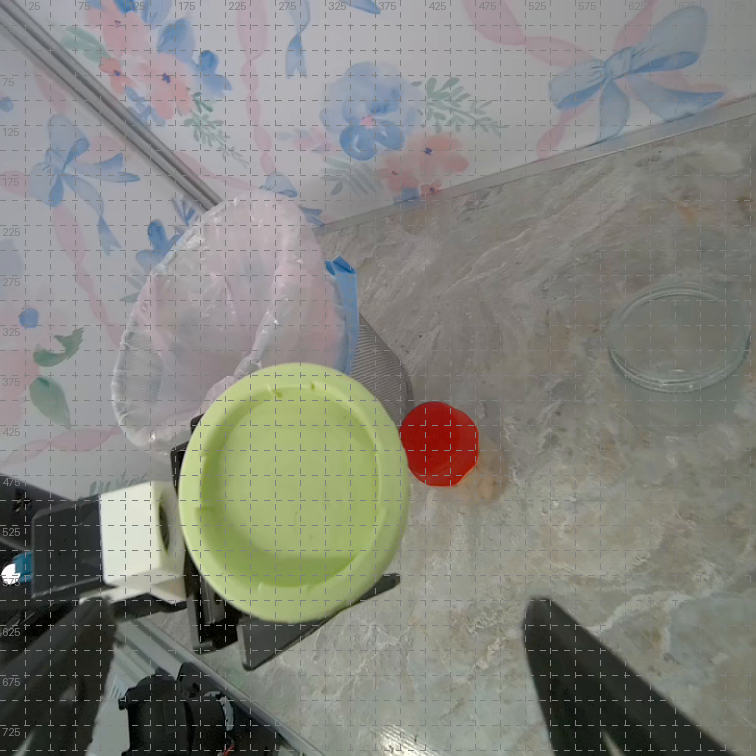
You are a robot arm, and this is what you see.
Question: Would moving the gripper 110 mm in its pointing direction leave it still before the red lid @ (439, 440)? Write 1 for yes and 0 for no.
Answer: 1

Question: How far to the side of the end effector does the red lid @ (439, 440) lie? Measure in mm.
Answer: right by 101 mm

